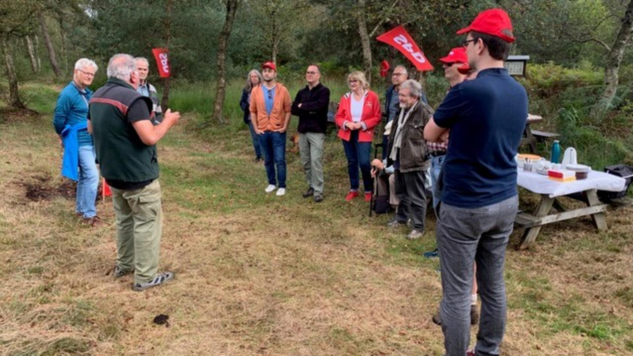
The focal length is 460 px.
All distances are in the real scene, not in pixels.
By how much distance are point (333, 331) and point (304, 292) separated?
56cm

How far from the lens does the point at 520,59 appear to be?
19.3 feet

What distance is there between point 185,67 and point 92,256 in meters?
13.6

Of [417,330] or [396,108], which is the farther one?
[396,108]

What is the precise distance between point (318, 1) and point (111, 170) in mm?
8350

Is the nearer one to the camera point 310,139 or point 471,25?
point 471,25

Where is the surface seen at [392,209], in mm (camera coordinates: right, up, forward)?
(908, -369, 5453)

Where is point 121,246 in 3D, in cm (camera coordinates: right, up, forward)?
(-153, -53, 359)

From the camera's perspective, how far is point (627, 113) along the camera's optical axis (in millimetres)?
6414

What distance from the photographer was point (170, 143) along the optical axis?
10.0 meters

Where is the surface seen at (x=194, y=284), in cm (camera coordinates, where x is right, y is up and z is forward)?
(-94, -82, 353)

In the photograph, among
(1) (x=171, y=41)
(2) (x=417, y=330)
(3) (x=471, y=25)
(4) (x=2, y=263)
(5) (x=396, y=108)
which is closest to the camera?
(3) (x=471, y=25)

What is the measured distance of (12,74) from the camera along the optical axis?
11117 mm

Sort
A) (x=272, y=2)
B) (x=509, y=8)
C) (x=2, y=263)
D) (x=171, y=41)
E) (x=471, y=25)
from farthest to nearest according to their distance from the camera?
(x=171, y=41) → (x=272, y=2) → (x=509, y=8) → (x=2, y=263) → (x=471, y=25)

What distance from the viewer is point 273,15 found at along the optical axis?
56.0 feet

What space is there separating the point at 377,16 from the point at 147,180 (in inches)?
184

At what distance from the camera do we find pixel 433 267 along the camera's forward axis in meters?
3.91

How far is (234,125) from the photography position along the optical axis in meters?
10.7

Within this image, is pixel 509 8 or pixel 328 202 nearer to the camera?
pixel 328 202

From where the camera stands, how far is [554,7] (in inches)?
274

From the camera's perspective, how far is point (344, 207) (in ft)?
18.5

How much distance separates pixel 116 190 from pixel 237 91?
1068 centimetres

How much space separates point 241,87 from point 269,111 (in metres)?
8.69
